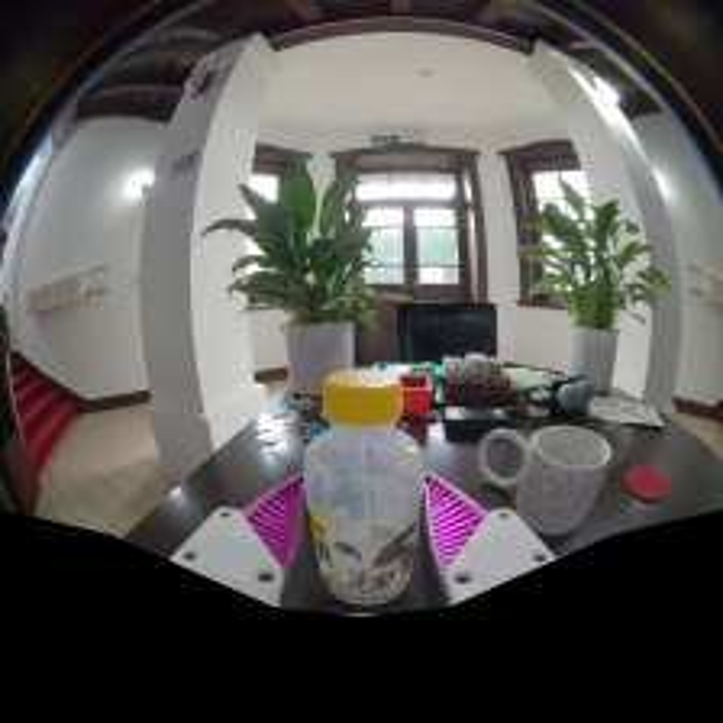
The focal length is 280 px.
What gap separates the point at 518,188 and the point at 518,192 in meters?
0.047

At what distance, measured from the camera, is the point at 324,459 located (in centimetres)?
10.5

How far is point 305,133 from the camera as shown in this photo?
2.882 m

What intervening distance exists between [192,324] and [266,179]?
301.2cm

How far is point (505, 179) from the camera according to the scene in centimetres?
276.3

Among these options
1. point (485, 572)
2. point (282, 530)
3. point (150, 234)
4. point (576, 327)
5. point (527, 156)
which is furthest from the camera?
point (527, 156)

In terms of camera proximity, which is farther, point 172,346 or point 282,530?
point 172,346

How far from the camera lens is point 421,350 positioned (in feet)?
3.413

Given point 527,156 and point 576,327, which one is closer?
point 576,327

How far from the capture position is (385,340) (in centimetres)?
376.5

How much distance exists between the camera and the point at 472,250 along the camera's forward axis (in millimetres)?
3219

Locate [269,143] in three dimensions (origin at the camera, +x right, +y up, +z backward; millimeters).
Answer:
(-1192, 2785, -2654)

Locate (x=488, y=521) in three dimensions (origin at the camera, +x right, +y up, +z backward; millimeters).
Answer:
(49, -62, -88)

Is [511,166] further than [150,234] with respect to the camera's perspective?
Yes

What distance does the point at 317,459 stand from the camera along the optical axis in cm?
10.6

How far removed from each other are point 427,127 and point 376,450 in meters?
4.086

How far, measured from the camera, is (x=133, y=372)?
7.866 feet

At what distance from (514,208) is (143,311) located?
394.1cm

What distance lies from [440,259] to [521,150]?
6.696 ft

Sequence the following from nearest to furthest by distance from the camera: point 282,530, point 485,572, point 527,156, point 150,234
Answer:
1. point 485,572
2. point 282,530
3. point 150,234
4. point 527,156

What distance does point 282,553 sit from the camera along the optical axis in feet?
0.250

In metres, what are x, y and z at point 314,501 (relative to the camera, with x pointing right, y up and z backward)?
(-0.020, -0.058, -0.104)

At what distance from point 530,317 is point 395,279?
6.170 ft
